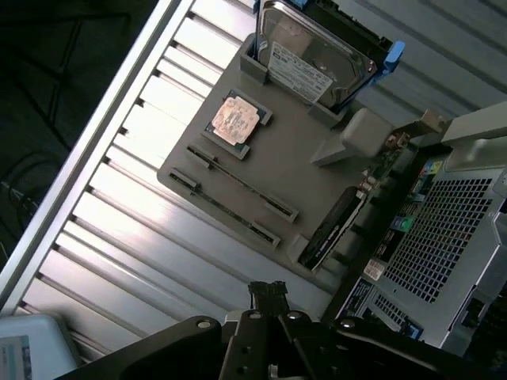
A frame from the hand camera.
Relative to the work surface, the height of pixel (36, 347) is 32 millimeters.
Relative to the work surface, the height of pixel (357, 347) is 280 millimeters.
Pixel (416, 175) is 21 millimeters above the work surface.
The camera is 371 millimeters above the work surface.
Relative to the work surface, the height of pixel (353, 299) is 20 millimeters.
